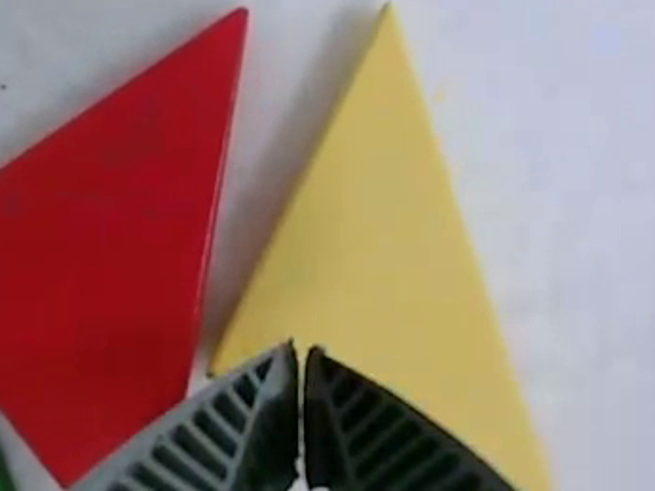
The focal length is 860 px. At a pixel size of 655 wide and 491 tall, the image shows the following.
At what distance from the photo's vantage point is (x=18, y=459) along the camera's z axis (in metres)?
0.136

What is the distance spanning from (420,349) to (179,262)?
4.0cm

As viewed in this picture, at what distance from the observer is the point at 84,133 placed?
12.7cm

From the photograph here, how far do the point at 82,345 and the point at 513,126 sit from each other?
0.076m

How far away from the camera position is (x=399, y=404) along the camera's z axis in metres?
0.110

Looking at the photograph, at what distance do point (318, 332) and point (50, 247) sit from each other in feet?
0.137

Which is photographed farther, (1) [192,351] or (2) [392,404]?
(1) [192,351]

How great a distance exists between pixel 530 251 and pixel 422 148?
28 millimetres

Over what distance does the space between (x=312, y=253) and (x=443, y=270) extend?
0.021 metres

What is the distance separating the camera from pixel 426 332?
0.136 m

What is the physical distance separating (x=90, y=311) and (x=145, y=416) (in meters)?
0.018

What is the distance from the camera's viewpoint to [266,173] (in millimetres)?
138

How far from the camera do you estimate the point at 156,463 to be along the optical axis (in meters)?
0.100

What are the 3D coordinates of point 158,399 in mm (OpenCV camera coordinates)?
(-26, 23, 132)

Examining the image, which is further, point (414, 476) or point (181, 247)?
point (181, 247)

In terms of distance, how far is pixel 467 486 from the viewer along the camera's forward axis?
0.322ft

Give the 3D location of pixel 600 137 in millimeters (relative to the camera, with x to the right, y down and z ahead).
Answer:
(46, -18, 144)

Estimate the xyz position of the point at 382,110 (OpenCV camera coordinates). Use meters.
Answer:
(0.008, -0.020, 0.130)

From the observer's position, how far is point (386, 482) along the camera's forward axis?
3.95 inches

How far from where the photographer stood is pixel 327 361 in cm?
12.0
